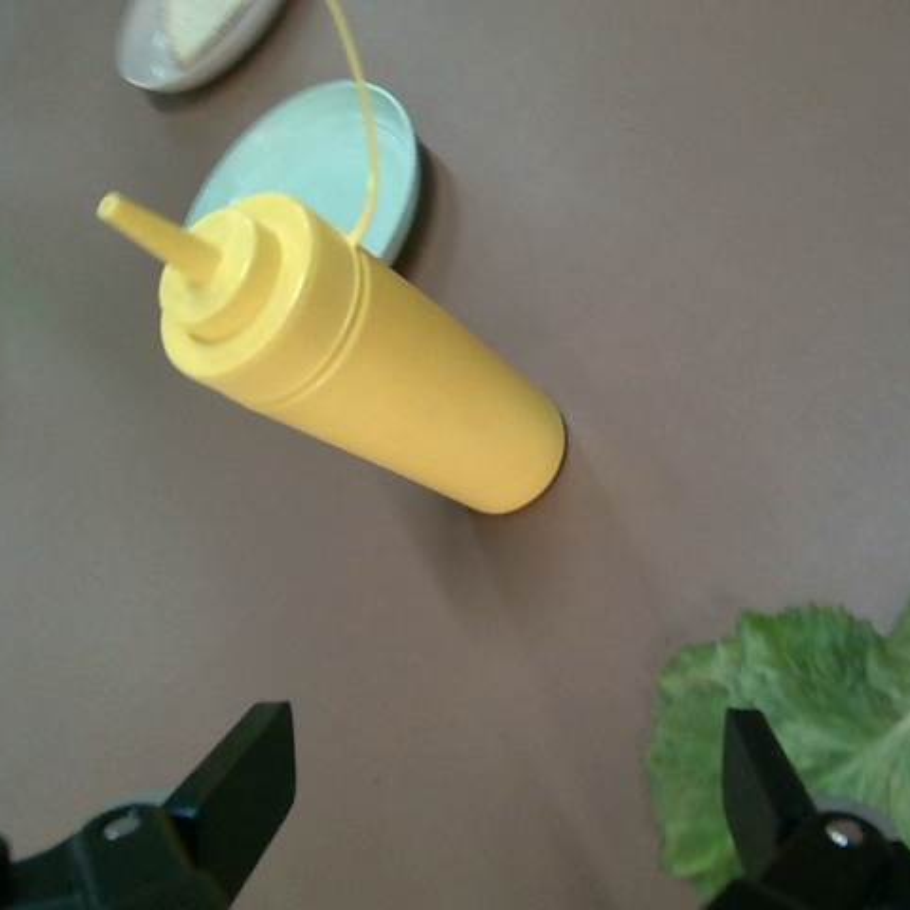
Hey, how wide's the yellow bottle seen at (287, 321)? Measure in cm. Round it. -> Approximately 6 cm.
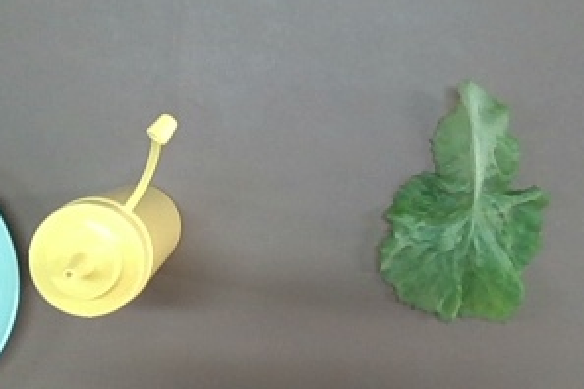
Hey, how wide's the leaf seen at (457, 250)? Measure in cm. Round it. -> Approximately 11 cm.
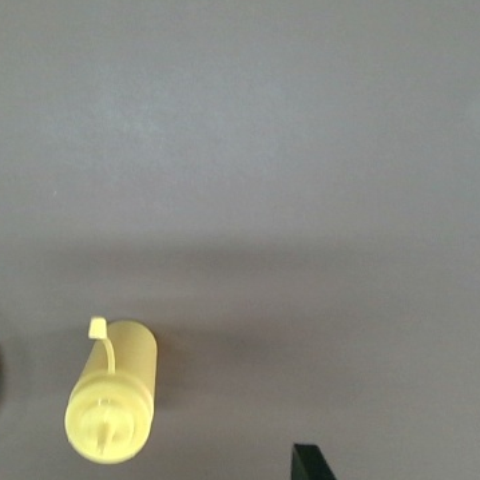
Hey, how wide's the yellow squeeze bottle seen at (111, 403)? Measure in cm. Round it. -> Approximately 6 cm.
